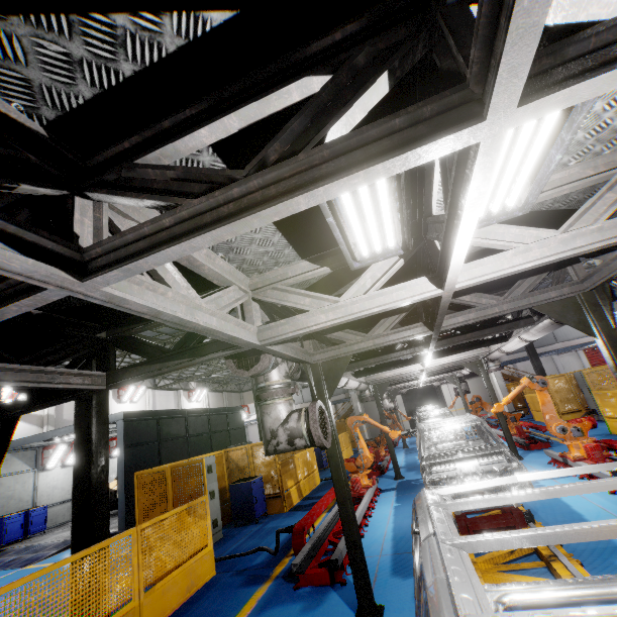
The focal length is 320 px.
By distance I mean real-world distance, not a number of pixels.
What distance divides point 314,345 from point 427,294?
119 inches

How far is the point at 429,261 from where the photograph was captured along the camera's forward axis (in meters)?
3.25

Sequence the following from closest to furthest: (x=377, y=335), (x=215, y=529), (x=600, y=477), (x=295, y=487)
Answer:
1. (x=377, y=335)
2. (x=600, y=477)
3. (x=215, y=529)
4. (x=295, y=487)

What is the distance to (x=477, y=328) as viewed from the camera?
6.50 m

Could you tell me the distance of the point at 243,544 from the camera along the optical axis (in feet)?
26.5

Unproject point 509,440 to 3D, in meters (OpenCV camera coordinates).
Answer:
(6.70, 4.41, 10.75)

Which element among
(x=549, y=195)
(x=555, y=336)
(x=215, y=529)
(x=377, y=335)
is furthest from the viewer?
(x=555, y=336)

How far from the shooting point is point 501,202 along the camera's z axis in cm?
269

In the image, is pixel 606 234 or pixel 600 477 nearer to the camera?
pixel 606 234

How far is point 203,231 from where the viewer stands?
1.45 metres

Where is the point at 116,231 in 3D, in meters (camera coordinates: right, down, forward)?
(-1.20, -0.48, 2.02)

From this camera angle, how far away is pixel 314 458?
1421 centimetres

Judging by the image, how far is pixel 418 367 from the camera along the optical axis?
10.4 m

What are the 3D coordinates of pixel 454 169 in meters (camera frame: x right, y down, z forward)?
(0.75, -0.71, 1.67)

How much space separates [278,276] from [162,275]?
1547mm

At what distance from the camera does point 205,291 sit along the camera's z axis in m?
3.78

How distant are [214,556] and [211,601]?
2.00m

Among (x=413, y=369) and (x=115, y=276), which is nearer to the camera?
(x=115, y=276)

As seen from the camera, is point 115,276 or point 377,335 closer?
point 115,276

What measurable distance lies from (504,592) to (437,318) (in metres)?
2.58

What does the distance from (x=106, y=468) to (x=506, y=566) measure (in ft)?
22.5

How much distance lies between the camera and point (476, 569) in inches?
171

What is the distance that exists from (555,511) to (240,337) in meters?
7.15
